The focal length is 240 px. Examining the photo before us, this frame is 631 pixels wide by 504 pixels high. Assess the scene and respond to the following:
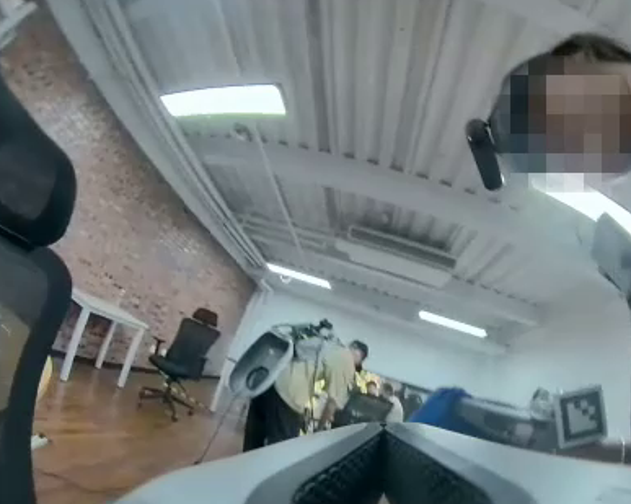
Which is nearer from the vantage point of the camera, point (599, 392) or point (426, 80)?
point (599, 392)

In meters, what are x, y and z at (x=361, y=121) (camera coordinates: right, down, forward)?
(0.322, -1.051, 1.885)

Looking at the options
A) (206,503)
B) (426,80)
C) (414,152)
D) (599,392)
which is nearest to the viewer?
(206,503)

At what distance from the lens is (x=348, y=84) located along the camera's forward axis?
1.670 m

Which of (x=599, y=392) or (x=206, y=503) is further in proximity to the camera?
(x=599, y=392)

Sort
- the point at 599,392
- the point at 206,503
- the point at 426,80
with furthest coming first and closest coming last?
1. the point at 426,80
2. the point at 599,392
3. the point at 206,503

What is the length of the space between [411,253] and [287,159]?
1.654 meters

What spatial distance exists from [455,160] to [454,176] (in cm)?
16.9

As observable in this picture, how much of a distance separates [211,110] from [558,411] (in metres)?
2.176

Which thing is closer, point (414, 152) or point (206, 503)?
point (206, 503)

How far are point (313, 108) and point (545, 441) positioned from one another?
2.288 m

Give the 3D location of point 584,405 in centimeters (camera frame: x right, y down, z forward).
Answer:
(28.9, 16.0, 13.1)

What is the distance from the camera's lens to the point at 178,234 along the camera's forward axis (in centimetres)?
311.8

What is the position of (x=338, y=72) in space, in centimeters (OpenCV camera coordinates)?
(10.3, -128.6, 162.6)

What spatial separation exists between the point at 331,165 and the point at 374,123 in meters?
0.569

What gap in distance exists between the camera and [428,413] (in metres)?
0.255

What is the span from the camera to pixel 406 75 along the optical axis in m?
1.441

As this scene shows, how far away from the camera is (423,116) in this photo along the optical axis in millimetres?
1618

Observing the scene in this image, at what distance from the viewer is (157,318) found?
9.803ft

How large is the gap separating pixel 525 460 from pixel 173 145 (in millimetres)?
3048

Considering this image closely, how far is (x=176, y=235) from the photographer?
309.3cm

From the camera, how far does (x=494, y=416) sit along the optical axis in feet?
0.655

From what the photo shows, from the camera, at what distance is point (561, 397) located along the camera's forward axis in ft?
0.509
